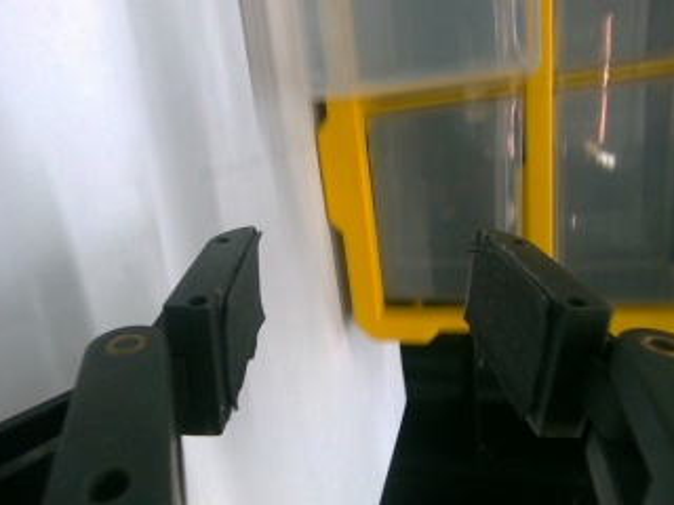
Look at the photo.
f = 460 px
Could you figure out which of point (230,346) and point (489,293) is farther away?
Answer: point (489,293)
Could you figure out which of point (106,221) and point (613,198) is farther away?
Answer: point (613,198)
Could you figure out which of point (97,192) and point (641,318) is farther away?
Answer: point (641,318)
